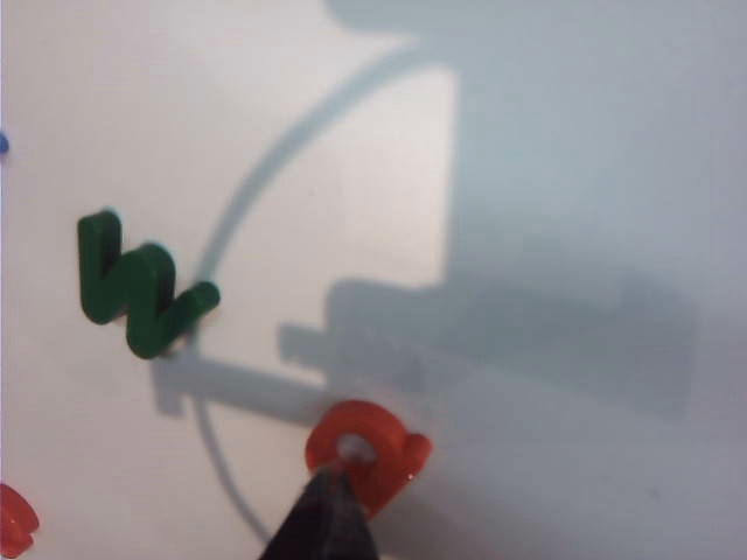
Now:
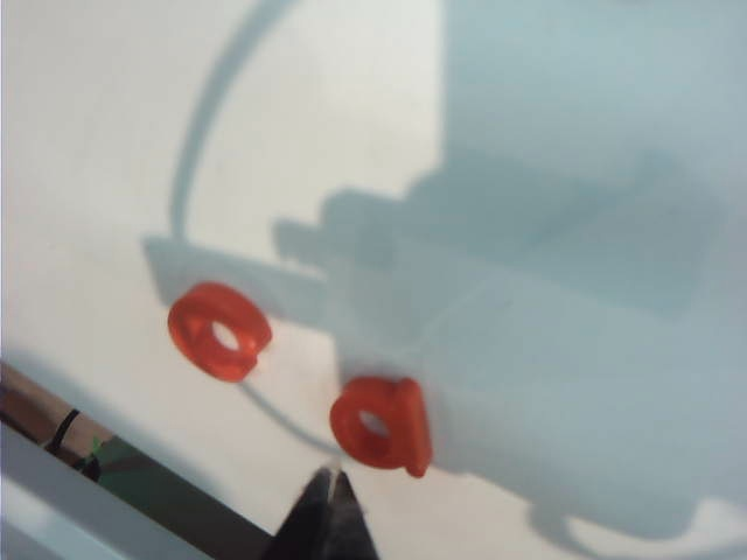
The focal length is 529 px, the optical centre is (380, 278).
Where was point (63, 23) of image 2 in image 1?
out of view
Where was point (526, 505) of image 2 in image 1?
out of view
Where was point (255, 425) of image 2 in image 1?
out of view
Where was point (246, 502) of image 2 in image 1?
out of view
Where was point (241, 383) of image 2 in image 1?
[29, 554]
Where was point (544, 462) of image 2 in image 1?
out of view
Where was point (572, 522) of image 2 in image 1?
out of view
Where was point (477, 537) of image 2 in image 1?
out of view
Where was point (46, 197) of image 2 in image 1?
out of view
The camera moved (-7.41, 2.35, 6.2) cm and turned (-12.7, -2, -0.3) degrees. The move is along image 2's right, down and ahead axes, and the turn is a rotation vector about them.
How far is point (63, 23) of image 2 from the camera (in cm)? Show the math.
Match in image 1: out of view, so can't triangulate
Depth by eye: about 9.2 cm
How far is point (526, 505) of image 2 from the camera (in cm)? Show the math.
Match in image 1: out of view, so can't triangulate
Depth by eye: about 11.3 cm
